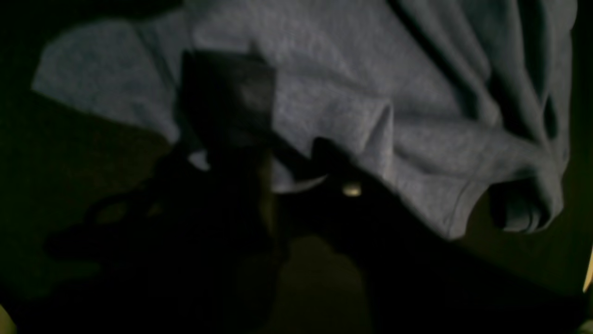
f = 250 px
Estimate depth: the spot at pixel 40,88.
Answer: 9.5 centimetres
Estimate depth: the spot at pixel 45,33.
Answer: 9.5 centimetres
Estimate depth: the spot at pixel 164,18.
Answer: 9.8 centimetres
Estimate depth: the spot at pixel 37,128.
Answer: 10.0 centimetres
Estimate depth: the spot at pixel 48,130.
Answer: 9.9 centimetres
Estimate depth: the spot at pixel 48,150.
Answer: 10.1 centimetres
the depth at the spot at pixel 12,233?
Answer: 10.5 centimetres
